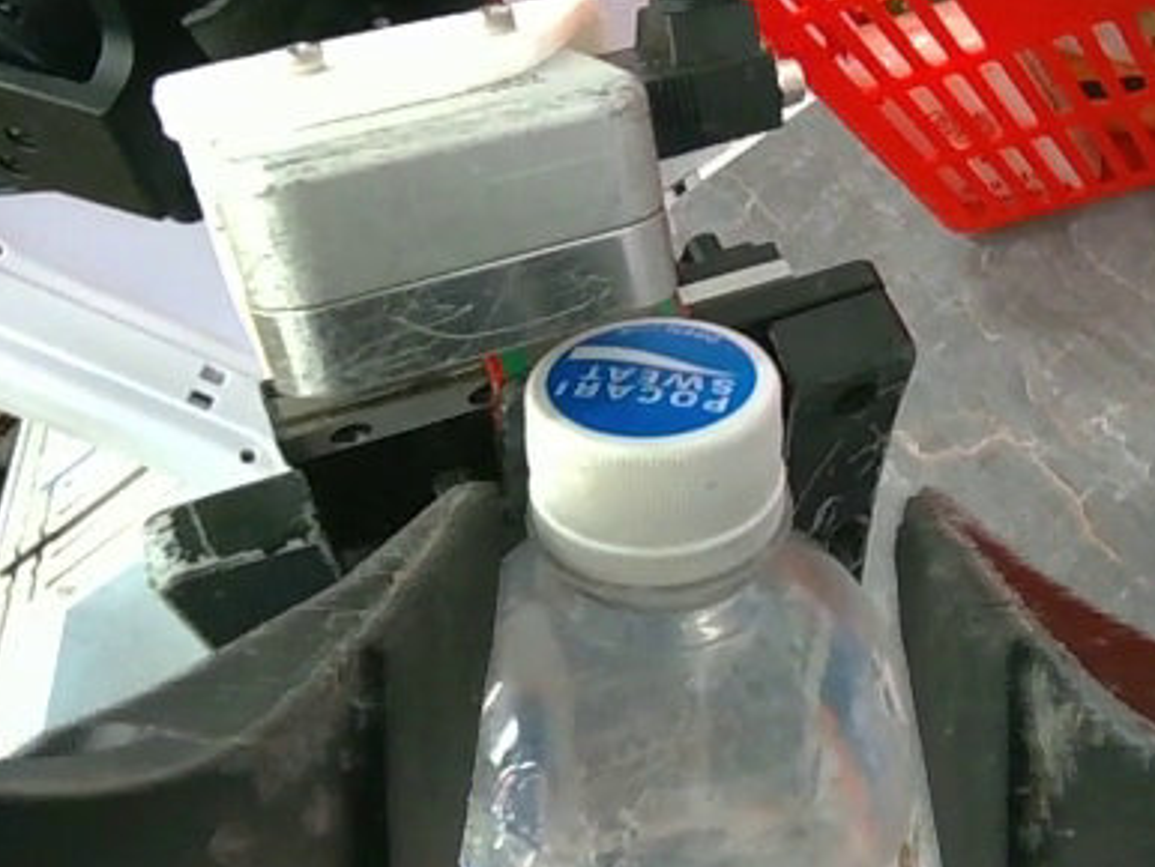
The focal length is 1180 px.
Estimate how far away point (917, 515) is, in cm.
13.7
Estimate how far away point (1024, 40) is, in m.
0.434
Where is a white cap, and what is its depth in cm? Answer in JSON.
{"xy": [653, 417], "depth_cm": 12.7}
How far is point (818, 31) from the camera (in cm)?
44.3
